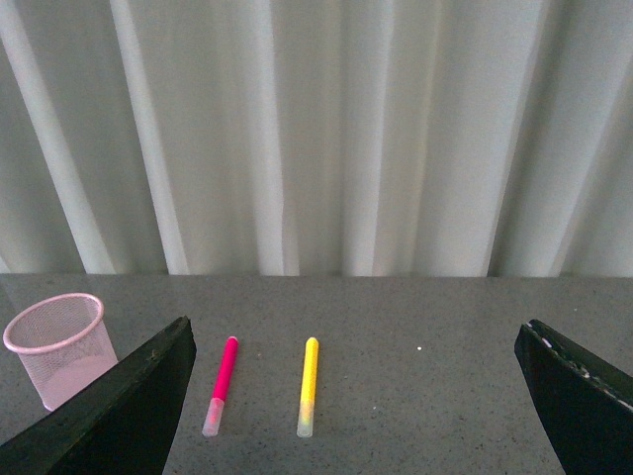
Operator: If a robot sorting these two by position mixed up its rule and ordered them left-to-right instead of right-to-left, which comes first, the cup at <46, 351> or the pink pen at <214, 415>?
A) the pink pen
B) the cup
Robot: B
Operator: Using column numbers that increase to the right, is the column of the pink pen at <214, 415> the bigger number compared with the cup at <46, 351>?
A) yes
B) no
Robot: A
